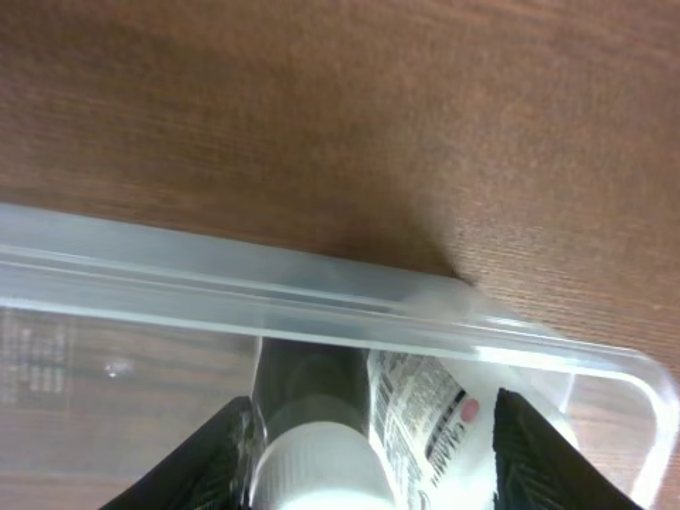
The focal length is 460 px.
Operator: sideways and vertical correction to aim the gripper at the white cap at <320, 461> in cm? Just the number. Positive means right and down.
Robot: [-0.7, 0.3]
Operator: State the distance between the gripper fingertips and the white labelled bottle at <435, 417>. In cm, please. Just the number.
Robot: 4.8
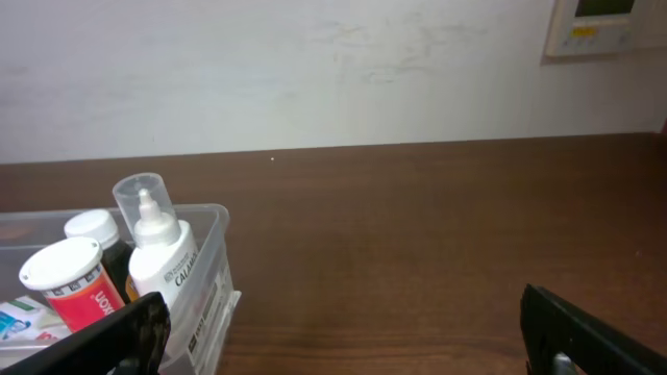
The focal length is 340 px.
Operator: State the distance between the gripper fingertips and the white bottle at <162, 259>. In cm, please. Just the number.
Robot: 17.5
